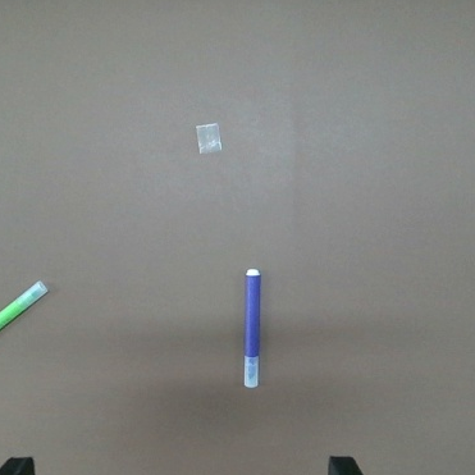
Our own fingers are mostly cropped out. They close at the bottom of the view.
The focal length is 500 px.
my fingertips and the purple-blue pen near 254,278, less than 7 inches apart? (yes/no)
Answer:
no
